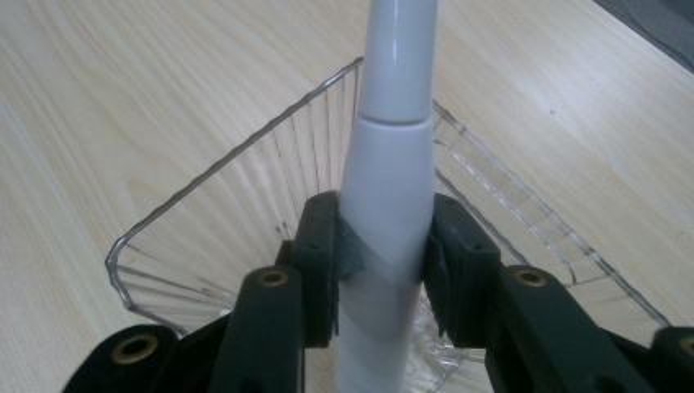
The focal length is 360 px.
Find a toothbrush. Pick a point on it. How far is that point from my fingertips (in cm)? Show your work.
Where the fingertips would meet: at (374, 217), depth ≈ 11.2 cm
Toothbrush: at (387, 194), depth ≈ 8.1 cm
Forward = object depth - fingertip depth = 8.1 - 11.2 = -3.1 cm
Right of the fingertips ≈ 0.0 cm
Down from the fingertips ≈ -0.7 cm
Distance = sqrt(forward^2 + right^2 + down^2) = sqrt((-3.1)^2 + 0.0^2 + (-0.7)^2) = 3.2 cm
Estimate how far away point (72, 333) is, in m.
0.173
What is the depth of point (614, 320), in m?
0.195
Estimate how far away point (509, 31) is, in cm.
26.1
